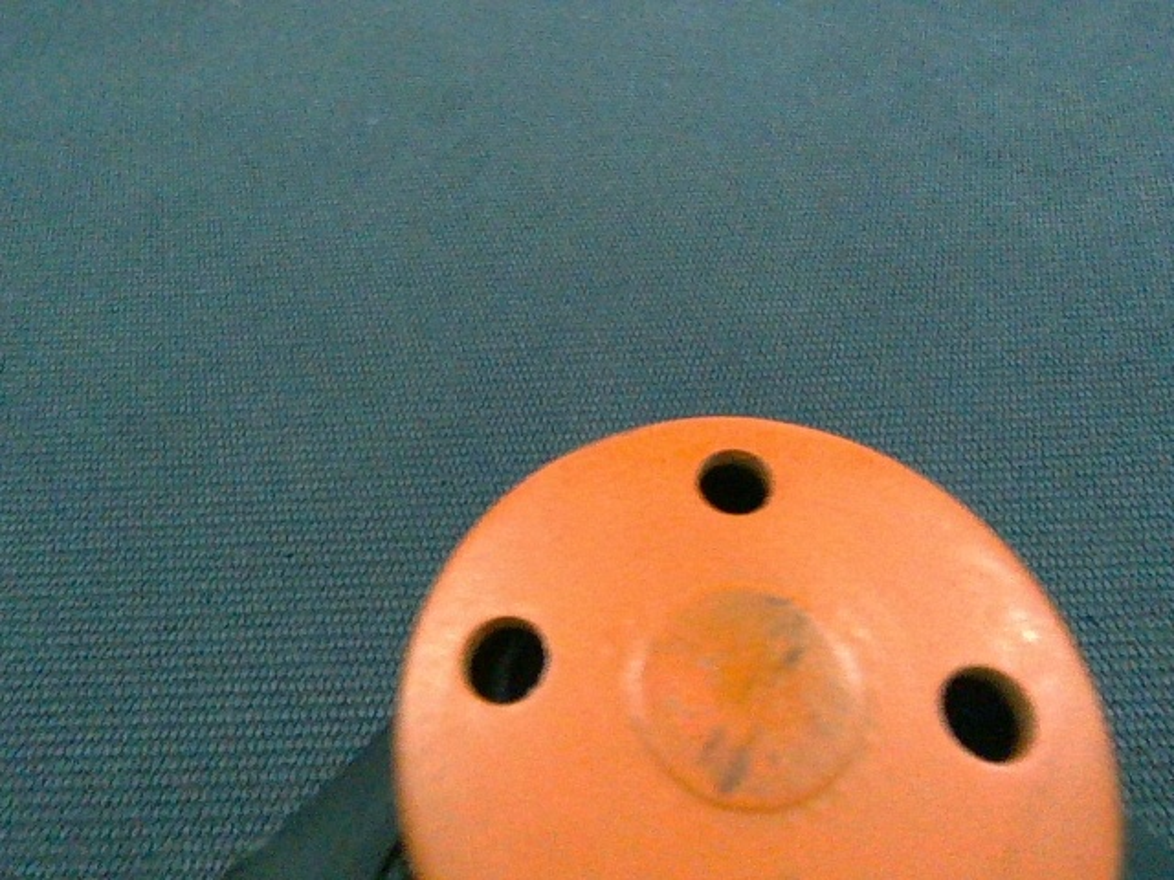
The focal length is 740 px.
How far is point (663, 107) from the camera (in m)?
0.25
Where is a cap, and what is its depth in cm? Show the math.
Position in the image: (762, 671)
Opposite edges: (409, 649), (1077, 649)
Apparent size = 1077 − 409 = 668 px
Real size ≈ 6.2 cm
Distance from the camera = focal length × real size / apparent size = 740 × 6.2 / 668 = 6.9 cm
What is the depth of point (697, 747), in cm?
6.3
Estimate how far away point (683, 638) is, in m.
0.07
